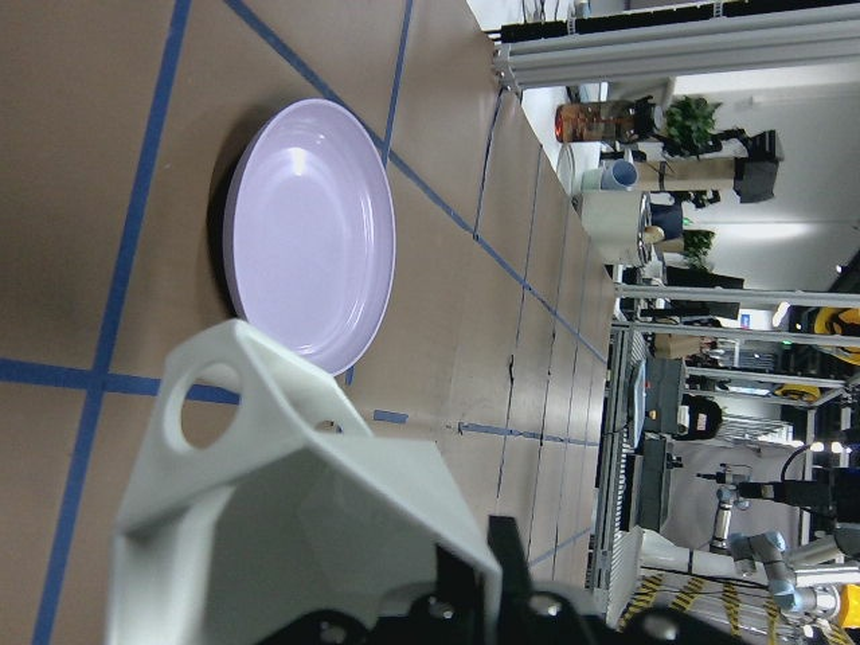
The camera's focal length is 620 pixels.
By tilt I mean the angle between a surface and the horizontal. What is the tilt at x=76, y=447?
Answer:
0 deg
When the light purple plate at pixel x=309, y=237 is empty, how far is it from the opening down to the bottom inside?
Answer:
0.023 m
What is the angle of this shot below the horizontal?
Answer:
25 deg
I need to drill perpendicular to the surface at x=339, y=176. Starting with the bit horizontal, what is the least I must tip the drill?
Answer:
77 deg
